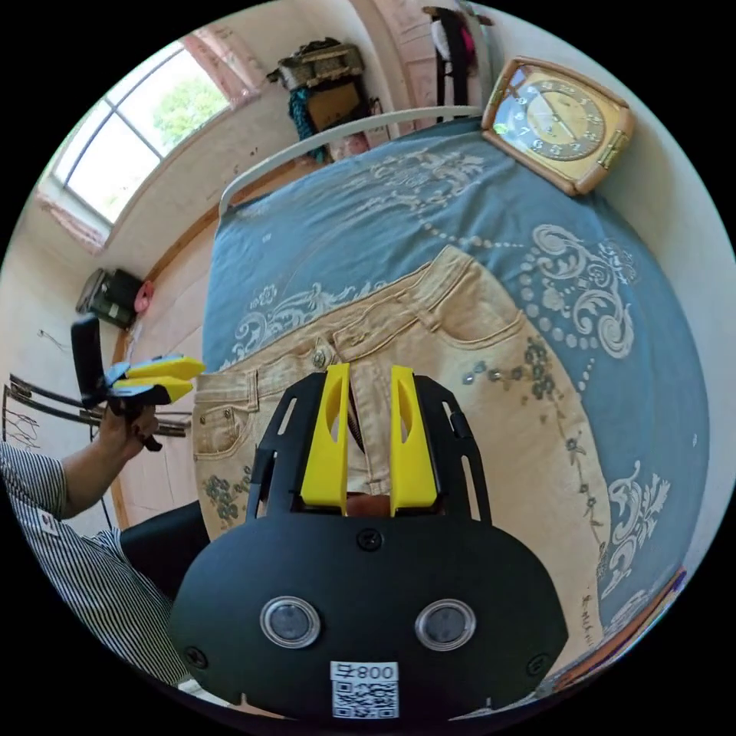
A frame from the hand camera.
Operator: Looking at this photo, what's the depth of the blue bedspread @ (368, 222)? Round it. Say it as you would aloud.
Robot: Thirty-three centimetres
Operator: How far does the beige pants @ (491, 368) lie from the point of view of this shot? Round it. Say it as you would aloud.
Robot: Twenty-one centimetres
Operator: Q: distance between the beige pants @ (491, 368) and pixel (327, 238)? Round it. Say it as you would aloud.
Robot: Thirty-five centimetres
Operator: At what distance from the camera does pixel (372, 202) appear? Round it. Say it as you would aloud.
Robot: Thirty-five centimetres
Operator: Could you estimate how far pixel (442, 322) is from the camera? Round it. Say it as you would aloud.
Robot: Twenty-four centimetres
Operator: Please report the distance between the lens and pixel (327, 238). Round it. Say it as you would aloud.
Robot: Thirty-four centimetres
